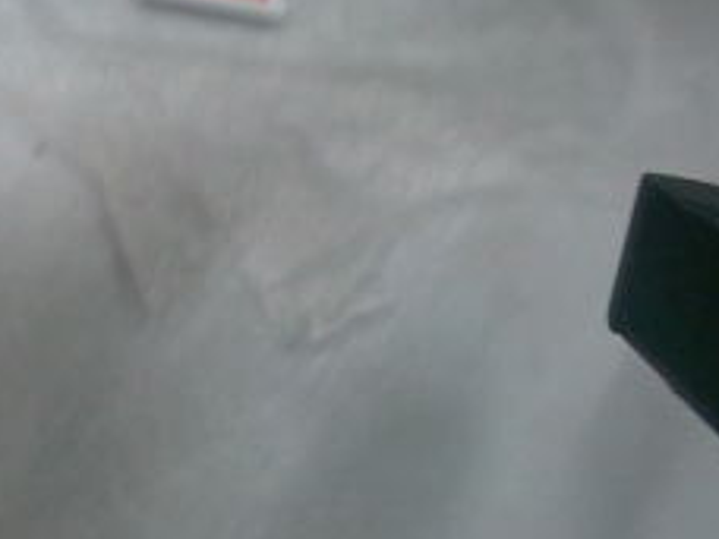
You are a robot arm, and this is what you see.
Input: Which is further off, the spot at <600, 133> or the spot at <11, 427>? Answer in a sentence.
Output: It would be the spot at <600, 133>.
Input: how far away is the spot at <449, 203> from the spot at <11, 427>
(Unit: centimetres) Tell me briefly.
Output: Roughly 9.2 centimeters.
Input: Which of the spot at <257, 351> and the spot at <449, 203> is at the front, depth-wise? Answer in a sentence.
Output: Pretty sure it's the spot at <257, 351>.
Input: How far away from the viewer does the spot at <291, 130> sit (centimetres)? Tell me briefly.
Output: About 14.1 centimeters from the camera.
